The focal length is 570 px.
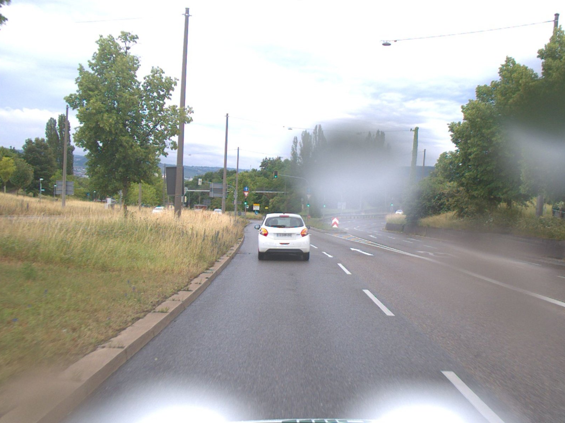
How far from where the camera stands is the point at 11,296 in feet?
26.8

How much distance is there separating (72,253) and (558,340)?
9743 mm

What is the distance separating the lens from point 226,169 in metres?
65.3

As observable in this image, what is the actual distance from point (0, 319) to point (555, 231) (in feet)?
83.2

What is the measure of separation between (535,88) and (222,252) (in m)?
16.9

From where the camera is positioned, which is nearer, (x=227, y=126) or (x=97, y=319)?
(x=97, y=319)

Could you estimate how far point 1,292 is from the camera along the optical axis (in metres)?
8.35

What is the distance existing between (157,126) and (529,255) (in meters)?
18.6

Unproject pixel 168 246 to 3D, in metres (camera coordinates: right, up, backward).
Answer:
(-3.24, -0.96, -16.29)

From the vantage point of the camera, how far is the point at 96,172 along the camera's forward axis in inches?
964

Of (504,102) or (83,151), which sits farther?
(504,102)

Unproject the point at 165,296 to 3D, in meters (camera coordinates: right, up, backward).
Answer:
(-1.86, -1.30, -9.18)

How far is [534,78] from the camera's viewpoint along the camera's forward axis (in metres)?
26.6

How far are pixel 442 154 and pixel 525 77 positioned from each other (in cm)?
1239

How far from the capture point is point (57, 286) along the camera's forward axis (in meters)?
9.41

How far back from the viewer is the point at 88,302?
7.98 meters

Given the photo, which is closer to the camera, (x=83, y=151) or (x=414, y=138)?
(x=83, y=151)

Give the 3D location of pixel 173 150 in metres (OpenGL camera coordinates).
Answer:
(-4.97, 2.64, -26.10)

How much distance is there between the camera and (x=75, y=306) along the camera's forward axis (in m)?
7.77

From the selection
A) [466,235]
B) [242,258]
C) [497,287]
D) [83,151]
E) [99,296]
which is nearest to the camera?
[99,296]

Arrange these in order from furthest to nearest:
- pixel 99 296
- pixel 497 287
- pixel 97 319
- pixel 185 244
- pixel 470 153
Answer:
1. pixel 470 153
2. pixel 185 244
3. pixel 497 287
4. pixel 99 296
5. pixel 97 319

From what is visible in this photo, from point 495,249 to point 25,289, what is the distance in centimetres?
2880

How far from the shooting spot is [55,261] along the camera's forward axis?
1211 centimetres
